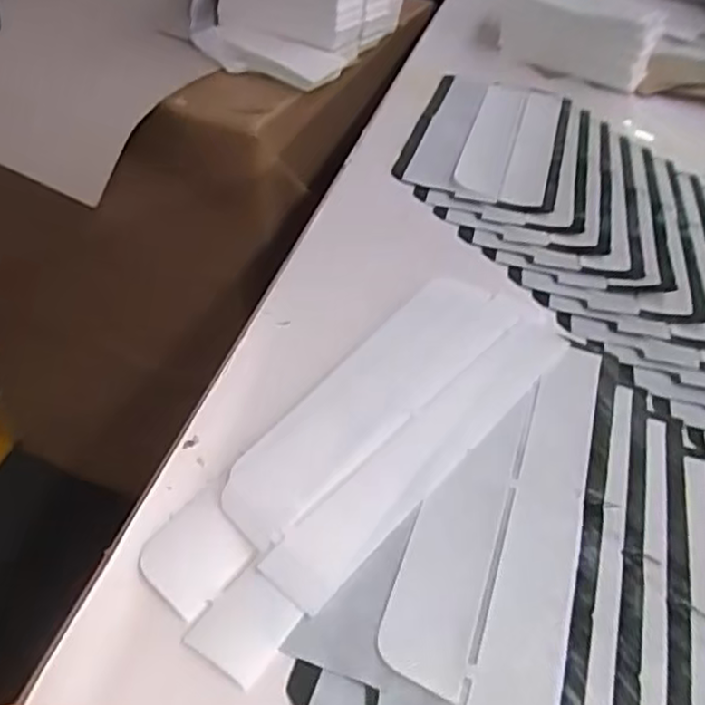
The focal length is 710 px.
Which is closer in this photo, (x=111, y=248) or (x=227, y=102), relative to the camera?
(x=227, y=102)

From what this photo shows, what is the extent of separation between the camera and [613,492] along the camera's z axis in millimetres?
333

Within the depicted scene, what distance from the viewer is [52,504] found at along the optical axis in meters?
1.126

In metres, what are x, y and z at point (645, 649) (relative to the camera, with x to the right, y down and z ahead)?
(0.115, 0.117, 0.279)

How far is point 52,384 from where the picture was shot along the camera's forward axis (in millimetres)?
1031

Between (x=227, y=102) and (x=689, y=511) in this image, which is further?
(x=227, y=102)

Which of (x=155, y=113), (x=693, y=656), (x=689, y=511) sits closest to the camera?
(x=693, y=656)

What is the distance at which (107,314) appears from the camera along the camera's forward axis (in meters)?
0.920

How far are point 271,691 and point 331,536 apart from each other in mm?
67

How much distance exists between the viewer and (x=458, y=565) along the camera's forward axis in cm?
29.9

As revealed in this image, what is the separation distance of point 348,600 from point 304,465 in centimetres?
6.6

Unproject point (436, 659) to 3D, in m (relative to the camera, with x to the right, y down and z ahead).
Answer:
(0.032, 0.116, 0.269)

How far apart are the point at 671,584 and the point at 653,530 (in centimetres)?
2.6

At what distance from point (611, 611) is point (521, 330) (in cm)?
17.5

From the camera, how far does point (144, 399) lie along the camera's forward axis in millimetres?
961

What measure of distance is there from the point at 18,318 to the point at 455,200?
29.29 inches

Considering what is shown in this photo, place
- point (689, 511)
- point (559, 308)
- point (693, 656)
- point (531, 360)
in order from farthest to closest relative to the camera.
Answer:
point (559, 308)
point (531, 360)
point (689, 511)
point (693, 656)

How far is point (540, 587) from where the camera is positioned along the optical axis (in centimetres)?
29.4

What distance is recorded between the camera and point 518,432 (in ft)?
1.165

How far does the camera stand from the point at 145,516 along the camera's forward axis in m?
0.299

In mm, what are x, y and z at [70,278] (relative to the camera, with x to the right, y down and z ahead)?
(-364, -95, 915)

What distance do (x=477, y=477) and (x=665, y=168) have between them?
0.376 metres

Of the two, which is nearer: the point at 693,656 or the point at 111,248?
the point at 693,656
